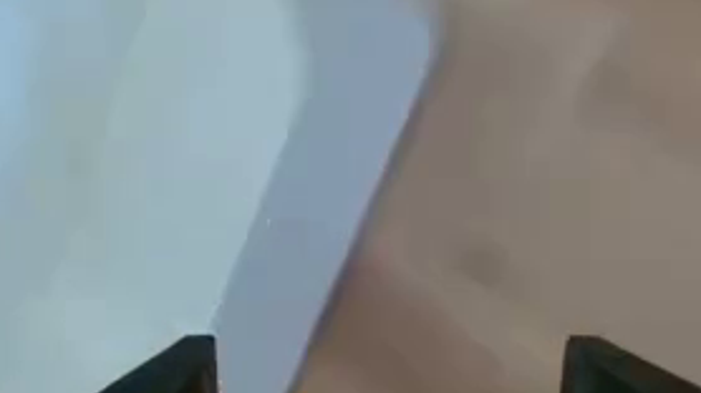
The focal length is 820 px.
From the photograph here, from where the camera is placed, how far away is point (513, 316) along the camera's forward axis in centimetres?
22.1

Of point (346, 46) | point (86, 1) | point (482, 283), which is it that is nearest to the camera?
point (346, 46)

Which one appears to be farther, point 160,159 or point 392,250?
point 160,159

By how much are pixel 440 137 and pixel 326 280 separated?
2.17 inches

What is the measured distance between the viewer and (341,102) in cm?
21.1

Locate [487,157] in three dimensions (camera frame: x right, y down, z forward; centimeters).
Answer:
(3.8, -1.1, 23.0)

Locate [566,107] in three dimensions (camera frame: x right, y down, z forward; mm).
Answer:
(57, -23, 218)

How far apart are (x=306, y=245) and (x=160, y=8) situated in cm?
12.7

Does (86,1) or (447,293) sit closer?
(447,293)

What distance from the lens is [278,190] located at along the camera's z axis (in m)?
0.207

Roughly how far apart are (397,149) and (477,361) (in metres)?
0.067

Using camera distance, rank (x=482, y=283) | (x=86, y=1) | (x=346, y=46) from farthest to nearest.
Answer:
(x=86, y=1) → (x=482, y=283) → (x=346, y=46)

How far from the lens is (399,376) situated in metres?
0.239

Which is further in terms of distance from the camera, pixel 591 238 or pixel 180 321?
pixel 180 321

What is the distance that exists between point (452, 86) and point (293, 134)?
5.9 centimetres

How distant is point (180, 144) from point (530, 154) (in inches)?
5.21

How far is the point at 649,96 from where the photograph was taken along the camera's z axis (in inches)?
8.12

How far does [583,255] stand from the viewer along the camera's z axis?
0.696 feet

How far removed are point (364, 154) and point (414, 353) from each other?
6.0 cm

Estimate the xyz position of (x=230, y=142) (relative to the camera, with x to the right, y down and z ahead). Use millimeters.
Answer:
(-42, -19, 282)

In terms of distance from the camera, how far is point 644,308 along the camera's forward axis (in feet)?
0.663

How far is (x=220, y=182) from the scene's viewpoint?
28.3 cm

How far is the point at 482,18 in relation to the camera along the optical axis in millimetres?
234
